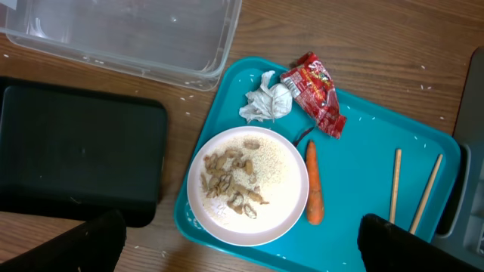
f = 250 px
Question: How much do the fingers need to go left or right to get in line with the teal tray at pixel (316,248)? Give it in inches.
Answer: 4.8 inches to the right

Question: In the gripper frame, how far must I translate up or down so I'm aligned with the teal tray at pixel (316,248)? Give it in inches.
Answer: 10.8 inches down

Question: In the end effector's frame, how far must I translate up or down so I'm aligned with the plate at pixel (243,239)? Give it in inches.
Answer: 9.5 inches down

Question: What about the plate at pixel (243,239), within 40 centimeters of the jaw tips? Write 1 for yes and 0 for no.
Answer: 1

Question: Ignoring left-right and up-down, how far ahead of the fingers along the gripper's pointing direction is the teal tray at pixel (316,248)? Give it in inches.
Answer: 8.4 inches

